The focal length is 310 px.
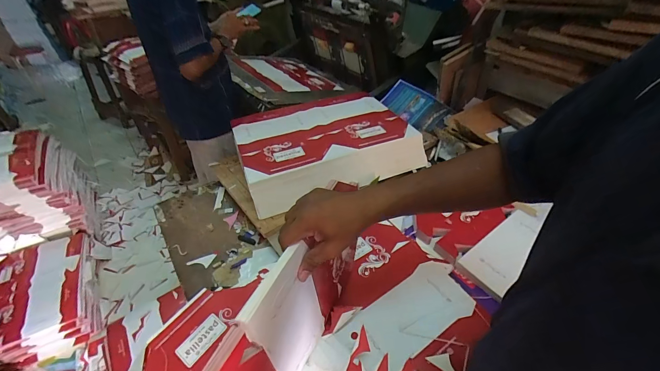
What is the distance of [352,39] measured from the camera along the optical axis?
1.610 metres

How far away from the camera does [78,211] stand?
1763 mm

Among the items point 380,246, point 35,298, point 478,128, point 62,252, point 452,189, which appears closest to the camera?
point 452,189

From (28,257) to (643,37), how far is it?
8.297ft

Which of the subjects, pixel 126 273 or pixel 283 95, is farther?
pixel 126 273

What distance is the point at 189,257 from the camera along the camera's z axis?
84.3 centimetres

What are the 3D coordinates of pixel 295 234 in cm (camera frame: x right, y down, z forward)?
(-4.4, 6.3, 39.8)

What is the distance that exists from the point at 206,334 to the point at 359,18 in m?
1.540

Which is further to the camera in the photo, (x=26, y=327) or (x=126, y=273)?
(x=126, y=273)

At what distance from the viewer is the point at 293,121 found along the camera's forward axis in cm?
112.6

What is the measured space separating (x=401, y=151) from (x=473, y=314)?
49.4 centimetres

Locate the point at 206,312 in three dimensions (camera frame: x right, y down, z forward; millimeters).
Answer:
(-248, 254, 621)

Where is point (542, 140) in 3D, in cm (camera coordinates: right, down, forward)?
(25.5, -5.4, 37.3)

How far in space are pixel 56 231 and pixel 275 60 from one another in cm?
156.2

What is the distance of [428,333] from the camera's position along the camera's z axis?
58.7 centimetres

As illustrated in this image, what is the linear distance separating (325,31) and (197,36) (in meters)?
0.864

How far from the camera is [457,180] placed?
417 millimetres

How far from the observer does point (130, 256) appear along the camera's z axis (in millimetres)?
1783

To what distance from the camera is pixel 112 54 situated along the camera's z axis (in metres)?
1.865

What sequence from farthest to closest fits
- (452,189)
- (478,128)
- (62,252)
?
1. (62,252)
2. (478,128)
3. (452,189)

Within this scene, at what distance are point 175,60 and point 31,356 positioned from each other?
140.2 centimetres

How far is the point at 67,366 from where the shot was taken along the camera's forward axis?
4.285ft

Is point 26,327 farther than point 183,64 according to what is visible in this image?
Yes
